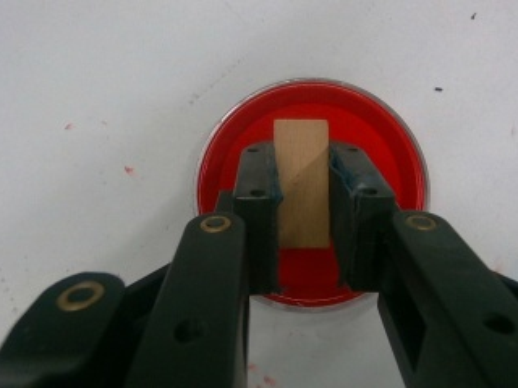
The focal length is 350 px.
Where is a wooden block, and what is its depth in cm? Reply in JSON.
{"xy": [301, 134], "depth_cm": 9.3}
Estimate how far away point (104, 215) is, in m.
0.139
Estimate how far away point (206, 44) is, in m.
0.141
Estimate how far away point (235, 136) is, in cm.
12.4
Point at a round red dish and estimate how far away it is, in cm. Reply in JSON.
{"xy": [366, 125], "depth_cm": 12.0}
